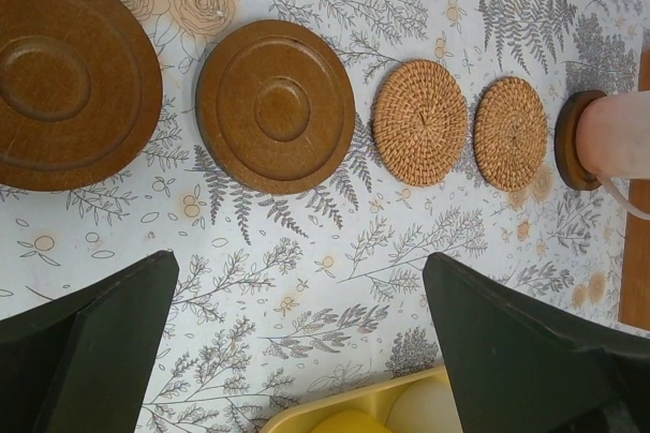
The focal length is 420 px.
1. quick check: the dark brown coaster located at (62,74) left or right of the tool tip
The lateral correction needed for the dark brown coaster located at (62,74) is to the left.
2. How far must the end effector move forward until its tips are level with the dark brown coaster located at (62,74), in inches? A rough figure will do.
Depth-wise, along the approach, the dark brown coaster located at (62,74) lies in front of the fingers by 4 inches.
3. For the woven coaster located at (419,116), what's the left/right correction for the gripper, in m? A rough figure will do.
The left/right displacement of the woven coaster located at (419,116) relative to the tool tip is 0.09 metres to the right.
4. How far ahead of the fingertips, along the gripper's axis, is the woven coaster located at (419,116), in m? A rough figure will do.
Ignoring sideways offset, the woven coaster located at (419,116) is ahead of the fingertips along the approach axis by 0.18 metres.
